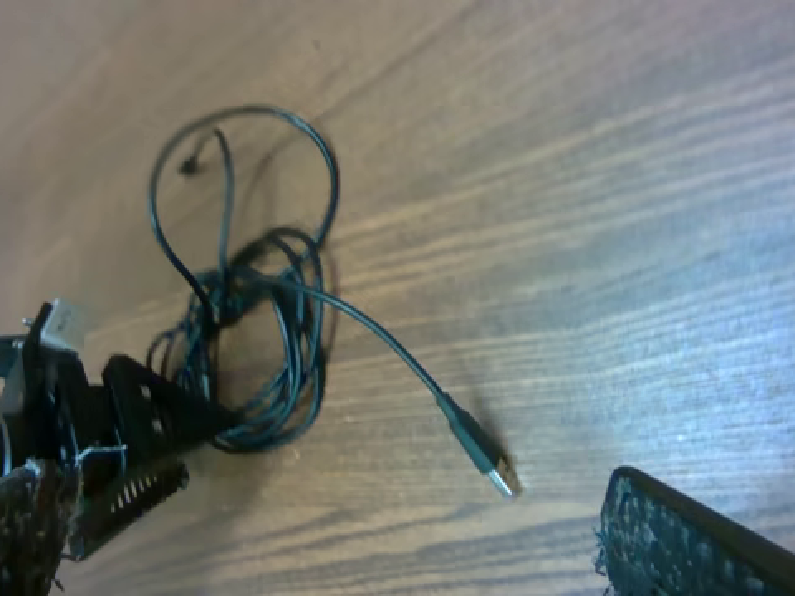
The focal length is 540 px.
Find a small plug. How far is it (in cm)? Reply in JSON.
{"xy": [484, 449], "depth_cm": 24.1}
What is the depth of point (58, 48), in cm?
66.6
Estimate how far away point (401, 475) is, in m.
0.27
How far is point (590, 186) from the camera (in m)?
0.24
